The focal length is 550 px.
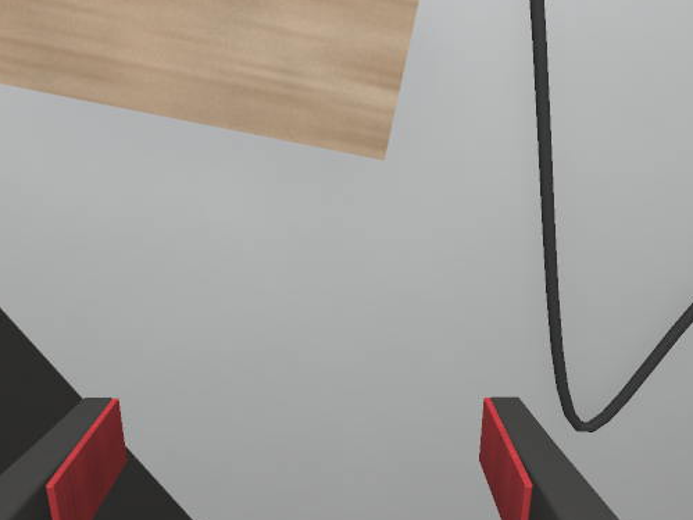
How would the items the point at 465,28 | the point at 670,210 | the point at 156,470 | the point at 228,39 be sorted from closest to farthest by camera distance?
the point at 228,39 < the point at 465,28 < the point at 670,210 < the point at 156,470

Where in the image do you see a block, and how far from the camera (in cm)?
(217, 59), 17.0 cm

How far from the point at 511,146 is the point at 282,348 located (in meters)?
0.14

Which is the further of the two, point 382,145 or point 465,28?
point 465,28

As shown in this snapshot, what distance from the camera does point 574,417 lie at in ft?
0.86

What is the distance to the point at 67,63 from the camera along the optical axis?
0.559 ft

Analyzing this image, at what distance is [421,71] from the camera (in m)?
0.22

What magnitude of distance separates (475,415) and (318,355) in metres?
0.08

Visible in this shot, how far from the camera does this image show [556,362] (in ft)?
0.83

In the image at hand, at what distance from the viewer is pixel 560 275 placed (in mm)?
247

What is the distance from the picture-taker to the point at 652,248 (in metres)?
0.24

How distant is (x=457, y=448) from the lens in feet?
0.90

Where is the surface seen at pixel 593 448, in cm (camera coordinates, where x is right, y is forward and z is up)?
(12.3, 27.4, -9.4)

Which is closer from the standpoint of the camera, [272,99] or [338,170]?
[272,99]

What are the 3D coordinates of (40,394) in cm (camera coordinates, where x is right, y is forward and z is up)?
(-68.9, 123.0, -30.2)

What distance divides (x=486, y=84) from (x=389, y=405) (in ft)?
0.50

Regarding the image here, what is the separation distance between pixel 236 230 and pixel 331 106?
0.09 metres

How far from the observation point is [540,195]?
234 mm
